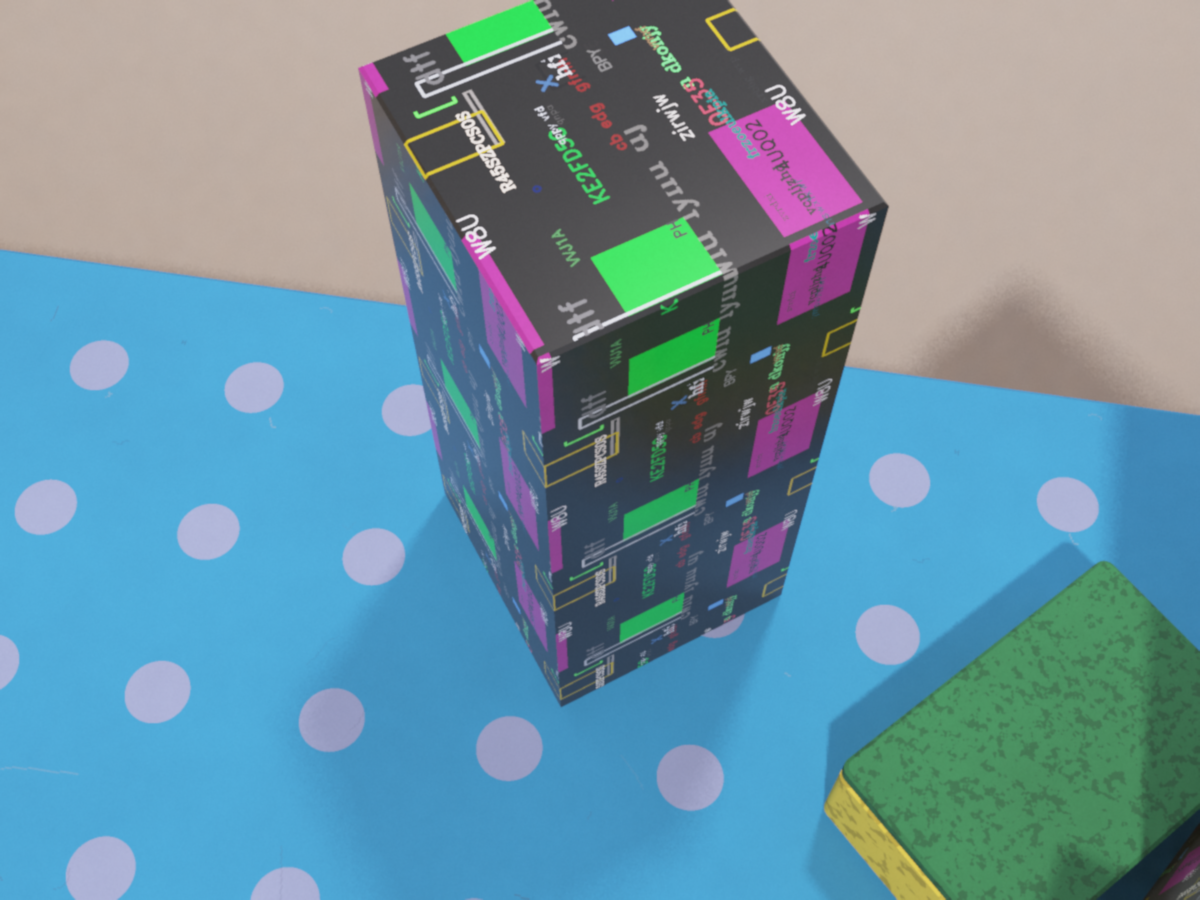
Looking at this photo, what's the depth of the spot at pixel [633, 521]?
32.9 cm

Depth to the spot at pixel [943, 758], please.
36.5 cm

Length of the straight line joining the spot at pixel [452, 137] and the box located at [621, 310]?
4.9 cm

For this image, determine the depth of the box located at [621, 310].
25.7 cm

